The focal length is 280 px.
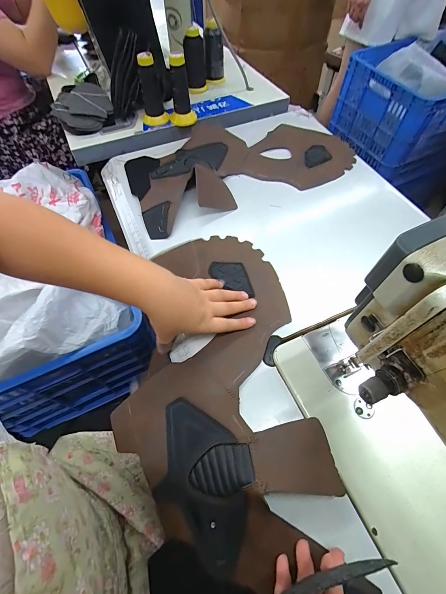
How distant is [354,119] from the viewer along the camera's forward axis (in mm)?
1136

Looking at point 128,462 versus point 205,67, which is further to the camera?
point 205,67

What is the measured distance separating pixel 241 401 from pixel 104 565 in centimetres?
26.8

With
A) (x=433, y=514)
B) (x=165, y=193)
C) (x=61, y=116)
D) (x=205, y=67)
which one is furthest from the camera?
(x=205, y=67)

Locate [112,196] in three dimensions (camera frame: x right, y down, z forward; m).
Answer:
(-0.215, -0.196, 0.554)

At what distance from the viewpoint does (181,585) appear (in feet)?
0.988

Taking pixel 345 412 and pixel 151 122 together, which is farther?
pixel 151 122

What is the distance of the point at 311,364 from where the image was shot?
379mm

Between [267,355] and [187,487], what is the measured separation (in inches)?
7.14

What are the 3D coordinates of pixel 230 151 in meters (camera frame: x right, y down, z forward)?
(0.016, -0.302, 0.589)

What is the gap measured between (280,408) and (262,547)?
13.6 centimetres

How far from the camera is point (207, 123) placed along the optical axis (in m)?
0.644

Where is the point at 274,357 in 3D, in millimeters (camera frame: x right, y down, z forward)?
(70, 83, 385)

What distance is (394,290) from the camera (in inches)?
8.23

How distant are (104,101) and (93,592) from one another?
794 mm

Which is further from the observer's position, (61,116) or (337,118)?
(337,118)

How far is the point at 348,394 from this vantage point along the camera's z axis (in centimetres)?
36.1

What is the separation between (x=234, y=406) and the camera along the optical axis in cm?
35.3

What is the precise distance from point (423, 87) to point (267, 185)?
931 mm

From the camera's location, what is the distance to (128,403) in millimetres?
372

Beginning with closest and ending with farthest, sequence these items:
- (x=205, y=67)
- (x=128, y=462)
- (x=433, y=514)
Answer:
1. (x=433, y=514)
2. (x=128, y=462)
3. (x=205, y=67)

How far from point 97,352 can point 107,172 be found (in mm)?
370

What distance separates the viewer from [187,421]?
34.0 cm
